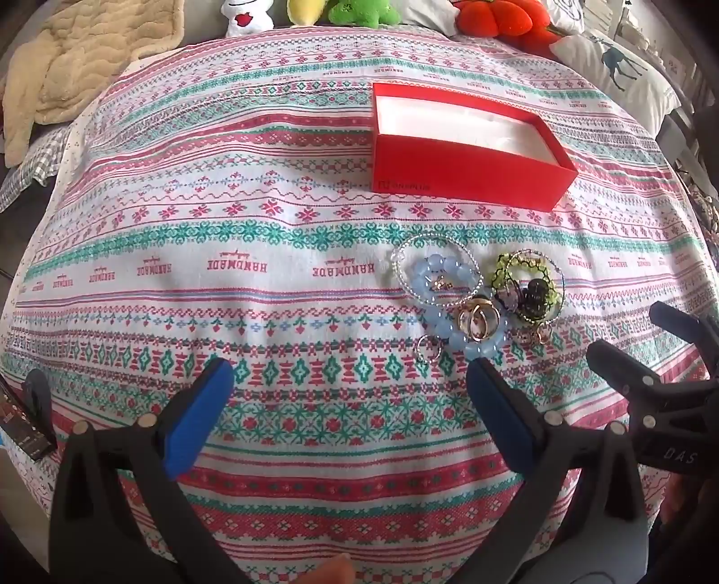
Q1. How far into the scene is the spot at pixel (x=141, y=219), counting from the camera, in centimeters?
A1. It's 17.3 centimeters away.

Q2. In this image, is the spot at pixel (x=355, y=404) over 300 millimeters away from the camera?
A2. no

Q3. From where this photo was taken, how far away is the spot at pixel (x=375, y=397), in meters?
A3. Its depth is about 0.138 meters.

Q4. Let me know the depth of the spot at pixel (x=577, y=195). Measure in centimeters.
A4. Its depth is about 21.6 centimeters.

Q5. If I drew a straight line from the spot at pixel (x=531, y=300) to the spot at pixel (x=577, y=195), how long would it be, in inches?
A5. It comes to 7.1 inches.

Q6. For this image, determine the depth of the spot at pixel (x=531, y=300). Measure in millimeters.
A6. Roughly 157 millimeters from the viewpoint.

